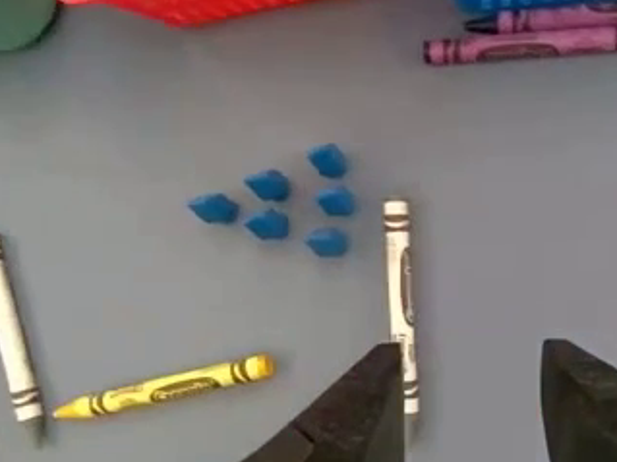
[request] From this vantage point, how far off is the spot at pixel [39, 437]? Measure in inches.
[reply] 10.5
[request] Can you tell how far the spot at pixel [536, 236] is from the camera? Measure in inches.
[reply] 8.5
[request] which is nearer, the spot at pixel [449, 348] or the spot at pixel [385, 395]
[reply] spot at pixel [385, 395]
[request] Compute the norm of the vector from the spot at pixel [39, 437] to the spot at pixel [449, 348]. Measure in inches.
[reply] 6.6
